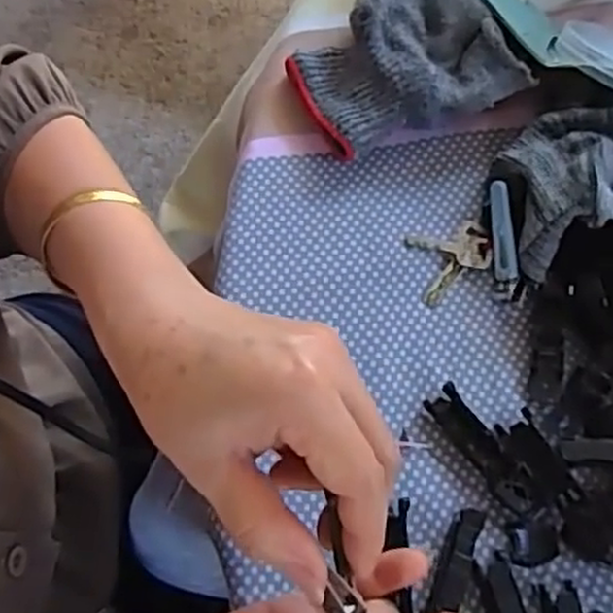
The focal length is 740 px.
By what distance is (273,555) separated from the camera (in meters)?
0.25

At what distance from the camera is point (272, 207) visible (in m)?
0.41

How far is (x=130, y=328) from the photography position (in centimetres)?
26.7

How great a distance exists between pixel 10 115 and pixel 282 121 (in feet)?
0.53

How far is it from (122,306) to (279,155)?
0.18 metres

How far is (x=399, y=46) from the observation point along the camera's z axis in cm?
41.6

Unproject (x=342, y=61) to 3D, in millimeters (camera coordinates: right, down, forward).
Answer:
(21, -143, 423)

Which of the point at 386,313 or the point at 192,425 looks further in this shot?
the point at 386,313

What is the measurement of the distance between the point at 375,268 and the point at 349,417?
0.555 feet

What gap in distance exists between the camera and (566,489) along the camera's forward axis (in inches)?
14.76

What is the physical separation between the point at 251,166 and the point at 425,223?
4.05 inches

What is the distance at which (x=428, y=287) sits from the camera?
407 mm

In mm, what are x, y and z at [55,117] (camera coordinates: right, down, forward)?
(-124, -94, 349)

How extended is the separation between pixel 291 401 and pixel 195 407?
3.3 cm

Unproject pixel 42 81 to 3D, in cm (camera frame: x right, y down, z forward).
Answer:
(-13.5, -11.5, 35.6)

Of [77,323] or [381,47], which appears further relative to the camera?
[77,323]

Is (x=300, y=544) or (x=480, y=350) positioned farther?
(x=480, y=350)

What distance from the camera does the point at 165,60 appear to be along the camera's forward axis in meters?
1.38

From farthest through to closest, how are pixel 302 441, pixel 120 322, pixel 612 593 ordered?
pixel 612 593
pixel 120 322
pixel 302 441

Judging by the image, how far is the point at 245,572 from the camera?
1.152 ft

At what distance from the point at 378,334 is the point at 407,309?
22mm

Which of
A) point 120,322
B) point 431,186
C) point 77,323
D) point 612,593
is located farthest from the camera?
point 77,323

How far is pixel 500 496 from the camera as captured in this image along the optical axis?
0.38 meters
